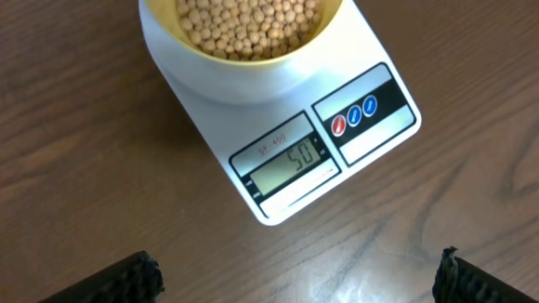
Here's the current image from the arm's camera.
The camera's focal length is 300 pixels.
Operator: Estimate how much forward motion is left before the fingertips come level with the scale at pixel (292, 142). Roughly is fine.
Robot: 14 centimetres
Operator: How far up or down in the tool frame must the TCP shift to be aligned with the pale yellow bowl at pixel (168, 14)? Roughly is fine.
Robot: up 8 centimetres
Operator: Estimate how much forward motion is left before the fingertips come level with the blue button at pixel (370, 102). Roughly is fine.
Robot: 16 centimetres
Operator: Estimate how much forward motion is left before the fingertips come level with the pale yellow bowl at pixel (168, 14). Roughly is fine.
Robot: 12 centimetres
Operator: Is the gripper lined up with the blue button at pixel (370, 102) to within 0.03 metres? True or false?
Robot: false
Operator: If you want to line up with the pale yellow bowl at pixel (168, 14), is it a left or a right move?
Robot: left
